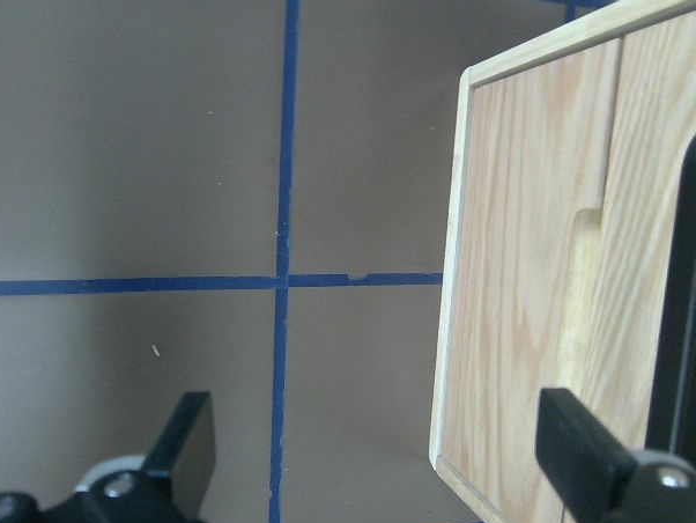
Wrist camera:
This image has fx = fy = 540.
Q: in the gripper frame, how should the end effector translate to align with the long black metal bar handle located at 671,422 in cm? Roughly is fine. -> Right: 12 cm / down: 3 cm.
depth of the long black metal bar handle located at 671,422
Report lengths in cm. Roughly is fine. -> Approximately 21 cm.
